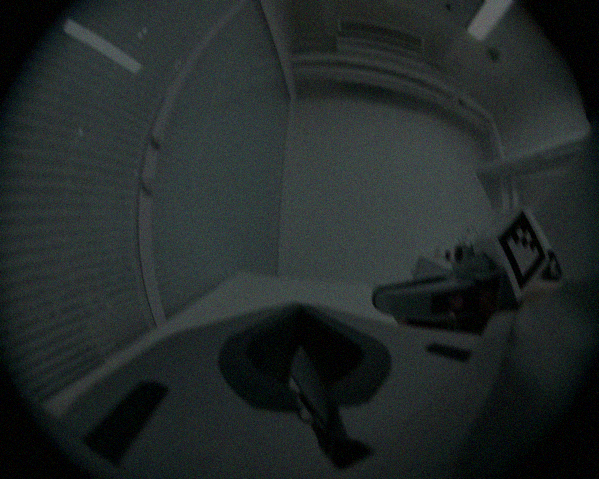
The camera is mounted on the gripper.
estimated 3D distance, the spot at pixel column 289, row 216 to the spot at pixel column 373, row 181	0.96 metres.
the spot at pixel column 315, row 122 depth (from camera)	1.31 metres.
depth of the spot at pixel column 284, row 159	1.34 metres.
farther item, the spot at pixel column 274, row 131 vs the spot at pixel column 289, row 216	The spot at pixel column 289, row 216.
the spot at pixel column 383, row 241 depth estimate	1.39 metres.
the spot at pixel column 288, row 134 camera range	1.32 metres.
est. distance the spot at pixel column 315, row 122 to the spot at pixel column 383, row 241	1.52 metres.
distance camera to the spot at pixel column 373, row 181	1.33 metres.
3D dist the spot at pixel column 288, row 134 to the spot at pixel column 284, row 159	0.31 metres.
